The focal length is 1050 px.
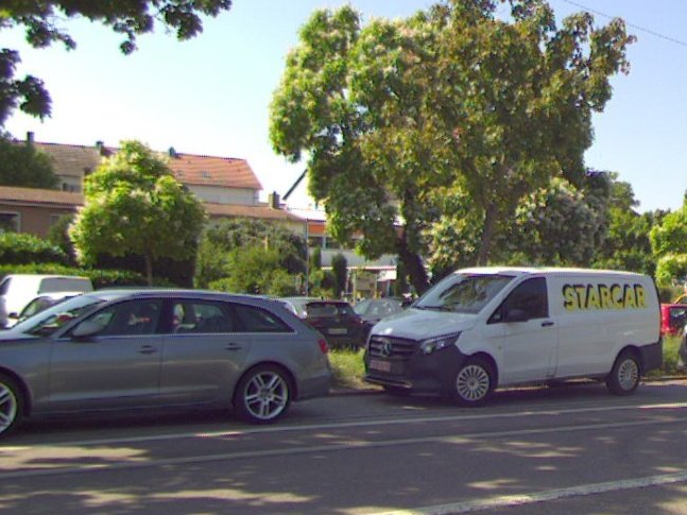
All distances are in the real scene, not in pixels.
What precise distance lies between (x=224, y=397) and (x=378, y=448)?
2.97 meters

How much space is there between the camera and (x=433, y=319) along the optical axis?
1424cm

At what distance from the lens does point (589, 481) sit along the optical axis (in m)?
7.83

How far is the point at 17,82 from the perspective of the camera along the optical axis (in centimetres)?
1516

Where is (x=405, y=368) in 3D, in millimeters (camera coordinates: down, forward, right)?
(1442, 14123, 855)

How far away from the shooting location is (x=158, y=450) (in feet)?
31.7

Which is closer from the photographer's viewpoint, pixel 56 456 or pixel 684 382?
pixel 56 456

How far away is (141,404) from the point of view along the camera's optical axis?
11750 mm

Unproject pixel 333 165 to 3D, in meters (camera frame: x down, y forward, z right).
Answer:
(-3.60, 43.44, -0.26)

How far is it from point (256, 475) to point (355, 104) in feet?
116

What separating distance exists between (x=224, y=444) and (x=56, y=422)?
2.53m

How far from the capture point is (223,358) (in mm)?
12063

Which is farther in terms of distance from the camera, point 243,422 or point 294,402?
point 294,402

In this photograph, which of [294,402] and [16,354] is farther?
[294,402]

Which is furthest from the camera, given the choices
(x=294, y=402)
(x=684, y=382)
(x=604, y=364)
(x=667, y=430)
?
(x=684, y=382)

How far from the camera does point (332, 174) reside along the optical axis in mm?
43592

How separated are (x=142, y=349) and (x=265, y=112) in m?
34.2

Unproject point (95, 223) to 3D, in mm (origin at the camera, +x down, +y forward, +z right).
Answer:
(-1118, 39058, -8482)

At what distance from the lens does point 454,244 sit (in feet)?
134

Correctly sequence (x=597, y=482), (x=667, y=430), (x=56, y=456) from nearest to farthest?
(x=597, y=482), (x=56, y=456), (x=667, y=430)

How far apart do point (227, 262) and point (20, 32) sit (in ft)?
112

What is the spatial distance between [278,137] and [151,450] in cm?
3549

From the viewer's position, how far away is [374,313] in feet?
49.8
